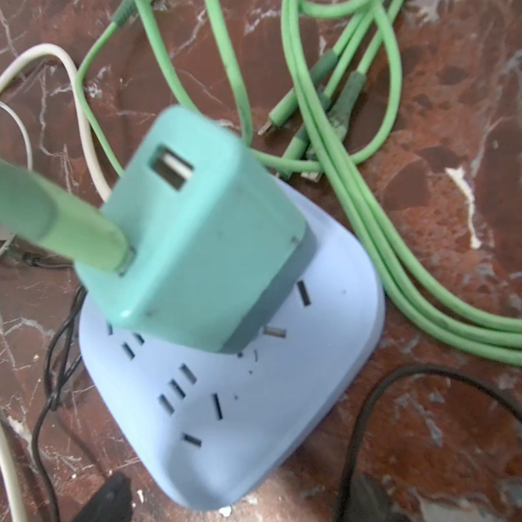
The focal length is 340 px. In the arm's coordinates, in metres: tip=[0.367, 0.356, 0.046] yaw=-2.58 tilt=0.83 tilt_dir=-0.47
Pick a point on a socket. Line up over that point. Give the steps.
Socket: pixel (213, 414)
Where the gripper would land: (235, 485)
Gap right in the image: about -0.007 m
Gap up in the image: about 0.019 m
Image right, in the arm's axes = (cos(yaw), sin(yaw)) = (cos(-2.58), sin(-2.58)) = (-0.846, -0.533)
Image up, in the arm's axes = (-sin(yaw), cos(yaw)) = (0.533, -0.846)
Move = gap right * image right + gap up * image up = -0.007 * (-0.846, -0.533) + 0.019 * (0.533, -0.846) = (0.016, -0.012) m
New position = tip + move = (0.367, 0.356) + (0.016, -0.012) = (0.383, 0.344) m
Distance to move = sqrt(0.016^2 + (-0.012)^2) = 0.02000 m
Lined up before moving (within 0.02 m)? 0.02000 >= 0.02, so no
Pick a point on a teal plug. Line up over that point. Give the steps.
Teal plug: pixel (219, 238)
Where the gripper would land: (235, 485)
Gap right in the image: about 0.017 m (measured parallel to the ground, though from here the point appears left of the landing spot)
Gap up in the image: about 0.055 m
Image right, in the arm's axes = (cos(yaw), sin(yaw)) = (cos(-2.58), sin(-2.58)) = (-0.846, -0.533)
Image up, in the arm's axes = (-sin(yaw), cos(yaw)) = (0.533, -0.846)
Move = gap right * image right + gap up * image up = 0.017 * (-0.846, -0.533) + 0.055 * (0.533, -0.846) = (0.015, -0.056) m
New position = tip + move = (0.367, 0.356) + (0.015, -0.056) = (0.382, 0.300) m
Distance to move = sqrt(0.015^2 + (-0.056)^2) = 0.058 m
Lined up before moving (within 0.02 m)? 0.058 >= 0.02, so no
